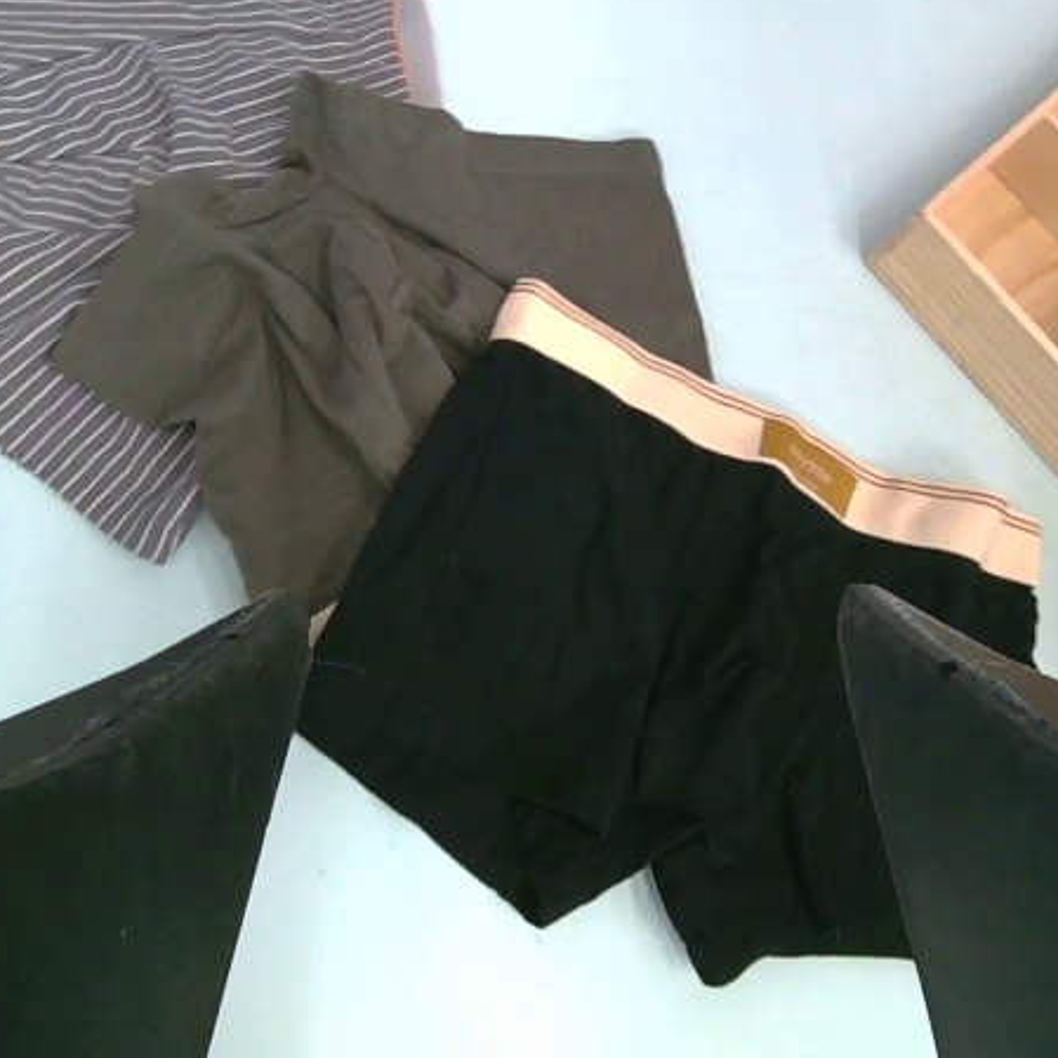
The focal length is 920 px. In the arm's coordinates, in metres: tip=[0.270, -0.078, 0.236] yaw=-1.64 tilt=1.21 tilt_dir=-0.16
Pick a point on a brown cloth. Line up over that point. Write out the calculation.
Brown cloth: pixel (298, 314)
Spot straight below the gripper: (431, 713)
Offset right in the picture ≈ -0.062 m
Offset up in the picture ≈ 0.154 m
Picture right, in the arm's axes = (cos(yaw), sin(yaw)) = (cos(-1.64), sin(-1.64)) = (-0.069, -0.998)
Picture up, in the arm's axes = (-sin(yaw), cos(yaw)) = (0.998, -0.069)
Move = offset right × picture right + offset up × picture up = -0.062 × (-0.069, -0.998) + 0.154 × (0.998, -0.069) = (0.158, 0.051) m
Goal = tip + move = (0.270, -0.078) + (0.158, 0.051) = (0.428, -0.027) m
Length of the move = √(0.158² + 0.051²) = 0.166 m
Already lined up (within 0.02 m)? 0.166 ≥ 0.02, so no
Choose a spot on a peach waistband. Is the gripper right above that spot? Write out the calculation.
Peach waistband: pixel (946, 517)
Spot straight below the gripper: (431, 713)
Offset right in the picture ≈ 0.233 m
Offset up in the picture ≈ 0.092 m
Picture right, in the arm's axes = (cos(yaw), sin(yaw)) = (cos(-1.64), sin(-1.64)) = (-0.069, -0.998)
Picture up, in the arm's axes = (-sin(yaw), cos(yaw)) = (0.998, -0.069)
Move = offset right × picture right + offset up × picture up = 0.233 × (-0.069, -0.998) + 0.092 × (0.998, -0.069) = (0.076, -0.239) m
Goal = tip + move = (0.270, -0.078) + (0.076, -0.239) = (0.346, -0.317) m
Length of the move = √(0.076² + (-0.239)²) = 0.251 m
Lined up (within 0.02 m)? 0.251 ≥ 0.02, so no
